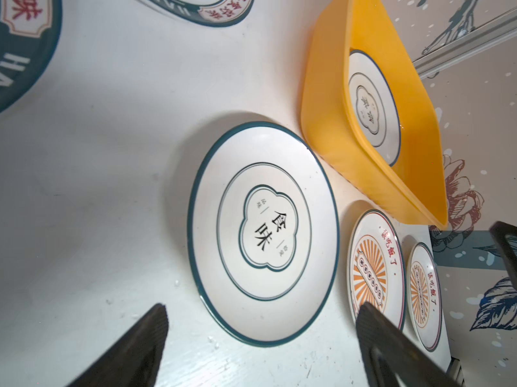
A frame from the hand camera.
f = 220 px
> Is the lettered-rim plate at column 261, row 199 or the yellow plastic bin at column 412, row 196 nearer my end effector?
the lettered-rim plate
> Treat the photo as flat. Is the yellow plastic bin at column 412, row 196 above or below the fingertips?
above
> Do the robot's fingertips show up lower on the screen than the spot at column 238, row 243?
yes
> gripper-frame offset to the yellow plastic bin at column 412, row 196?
19.3 cm to the right, then 4.4 cm down, then 17.7 cm forward
